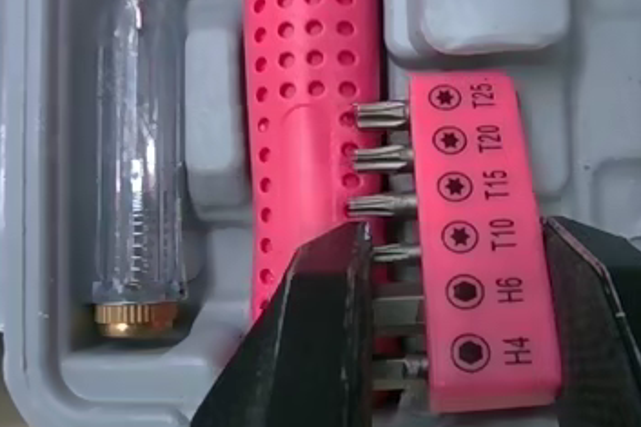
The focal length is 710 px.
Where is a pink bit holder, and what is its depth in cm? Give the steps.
Pixel: (485, 233)
Edges: (472, 73), (497, 410)
Span in pixels = √((497 - 472)² + (410 - 73)²) = 338 px
True span ≈ 4.9 cm
Distance from the camera = focal length × true span / span in pixels = 710 × 4.9 / 338 = 10.3 cm
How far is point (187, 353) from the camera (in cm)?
11.1
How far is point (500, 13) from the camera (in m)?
0.10
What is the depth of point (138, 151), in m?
0.12
